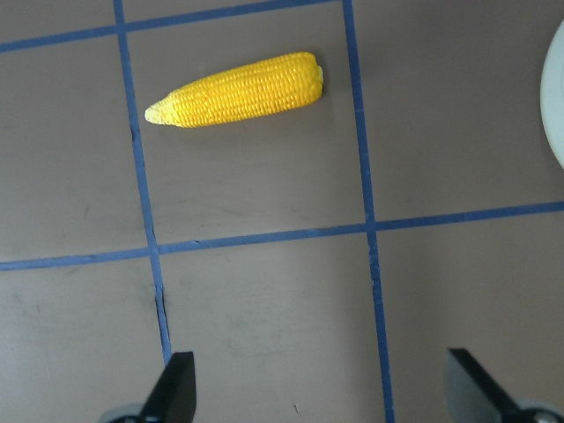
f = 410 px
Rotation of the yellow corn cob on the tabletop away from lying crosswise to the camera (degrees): 12 degrees
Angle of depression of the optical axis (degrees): 83 degrees
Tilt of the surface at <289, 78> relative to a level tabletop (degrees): 2 degrees
